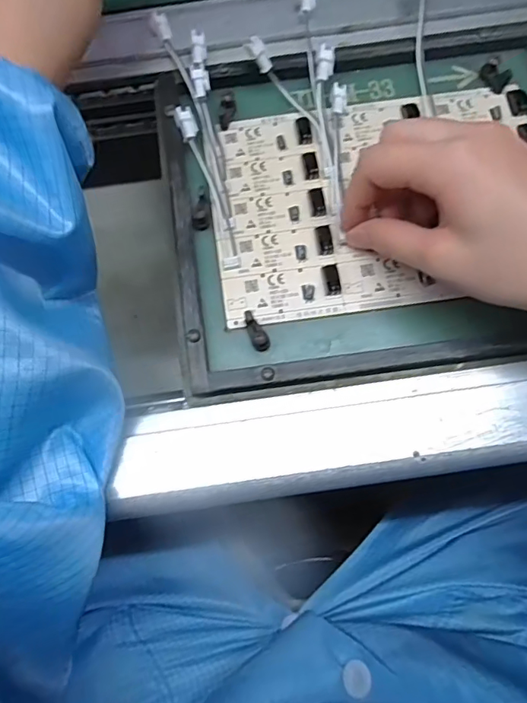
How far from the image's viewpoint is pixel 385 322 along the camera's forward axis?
0.895 ft

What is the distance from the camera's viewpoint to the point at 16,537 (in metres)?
0.195

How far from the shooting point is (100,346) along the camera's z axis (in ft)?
0.809

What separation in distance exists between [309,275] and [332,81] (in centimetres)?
11.8

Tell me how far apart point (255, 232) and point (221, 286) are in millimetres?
37

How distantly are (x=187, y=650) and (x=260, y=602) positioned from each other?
0.071 m

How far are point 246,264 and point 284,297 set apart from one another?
0.029 m

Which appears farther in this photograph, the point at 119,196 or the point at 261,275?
the point at 119,196

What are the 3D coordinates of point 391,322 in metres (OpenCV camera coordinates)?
(0.069, -0.016, 0.273)

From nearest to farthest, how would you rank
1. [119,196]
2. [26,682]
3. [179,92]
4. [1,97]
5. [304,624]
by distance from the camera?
[1,97] → [26,682] → [179,92] → [304,624] → [119,196]

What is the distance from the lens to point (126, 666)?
0.416 metres

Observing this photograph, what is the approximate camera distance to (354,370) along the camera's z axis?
0.848 ft

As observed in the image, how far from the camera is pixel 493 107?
0.300 m

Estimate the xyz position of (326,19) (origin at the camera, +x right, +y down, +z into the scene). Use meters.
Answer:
(0.039, -0.209, 0.311)

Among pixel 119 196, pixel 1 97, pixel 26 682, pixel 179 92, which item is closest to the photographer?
pixel 1 97

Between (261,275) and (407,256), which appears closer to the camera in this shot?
(407,256)

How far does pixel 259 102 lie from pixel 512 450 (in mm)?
241

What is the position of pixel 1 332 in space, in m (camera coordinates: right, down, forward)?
(-0.104, -0.007, 0.194)

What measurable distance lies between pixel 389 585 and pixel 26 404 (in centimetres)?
36.7

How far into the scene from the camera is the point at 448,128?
223mm

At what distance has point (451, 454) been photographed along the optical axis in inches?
9.75

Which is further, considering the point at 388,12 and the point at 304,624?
the point at 304,624

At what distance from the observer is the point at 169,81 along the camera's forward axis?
29.8cm
